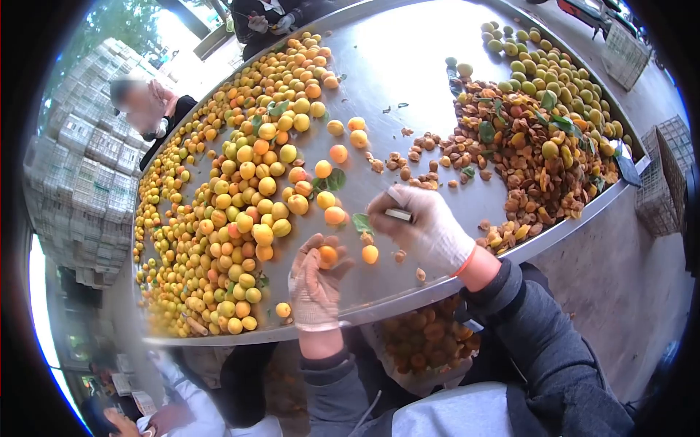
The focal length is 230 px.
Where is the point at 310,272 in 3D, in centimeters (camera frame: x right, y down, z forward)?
(-6.5, 6.7, 28.0)

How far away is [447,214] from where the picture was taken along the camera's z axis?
0.791 feet

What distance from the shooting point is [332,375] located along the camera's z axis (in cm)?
26.9

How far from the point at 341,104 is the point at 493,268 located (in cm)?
52.2

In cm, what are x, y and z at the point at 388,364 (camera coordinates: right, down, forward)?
(7.8, 39.7, 52.3)

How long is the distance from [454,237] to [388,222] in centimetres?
7.5

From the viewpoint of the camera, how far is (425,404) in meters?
0.224

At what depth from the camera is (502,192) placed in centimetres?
39.8

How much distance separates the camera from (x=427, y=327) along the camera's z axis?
1.675 feet

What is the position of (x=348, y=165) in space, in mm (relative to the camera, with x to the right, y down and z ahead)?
(-25, -122, 485)

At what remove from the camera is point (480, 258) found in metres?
0.226

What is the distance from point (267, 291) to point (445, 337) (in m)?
0.449

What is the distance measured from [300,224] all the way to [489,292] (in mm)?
399

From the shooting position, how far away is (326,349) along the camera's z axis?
27.2 cm

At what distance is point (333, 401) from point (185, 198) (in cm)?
86.5

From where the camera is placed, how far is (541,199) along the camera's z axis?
0.323 m

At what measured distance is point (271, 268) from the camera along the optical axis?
0.483 meters
